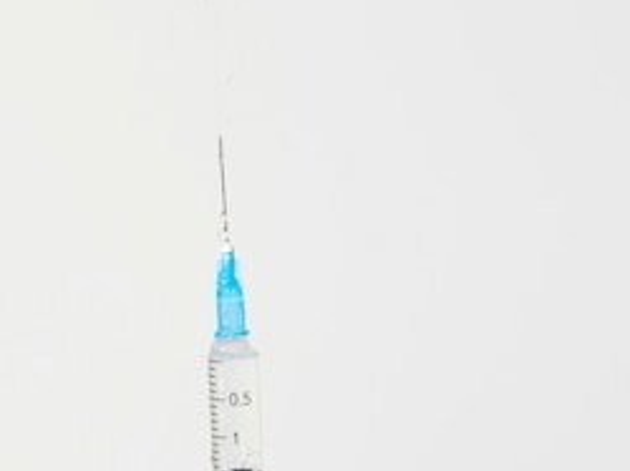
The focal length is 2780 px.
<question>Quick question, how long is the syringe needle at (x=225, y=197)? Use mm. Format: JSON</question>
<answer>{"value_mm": 28}</answer>
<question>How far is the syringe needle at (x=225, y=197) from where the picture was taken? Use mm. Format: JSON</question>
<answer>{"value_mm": 672}</answer>
